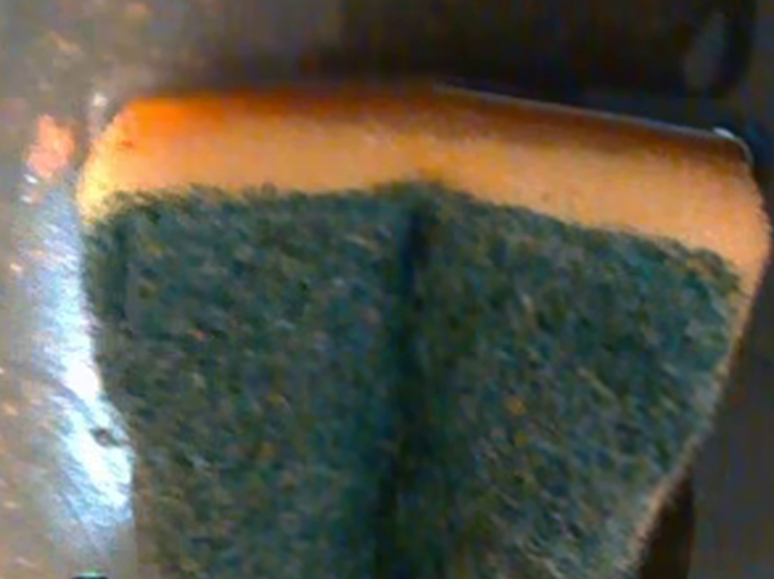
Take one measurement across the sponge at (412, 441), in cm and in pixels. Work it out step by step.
Actual size ≈ 4.7 cm
Opposite edges: (133, 441), (693, 441)
Apparent size = 693 − 133 = 560 px
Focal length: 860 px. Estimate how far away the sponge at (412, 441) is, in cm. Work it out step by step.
Depth = focal length × actual size ÷ apparent size = 860 × 4.7 ÷ 560 = 7.2 cm
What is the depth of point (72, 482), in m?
0.104
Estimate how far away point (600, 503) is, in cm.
7.1
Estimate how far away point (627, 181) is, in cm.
6.4
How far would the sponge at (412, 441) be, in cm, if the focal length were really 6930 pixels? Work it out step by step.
Depth = focal length × actual size ÷ apparent size = 6930 × 4.7 ÷ 560 = 58.2 cm
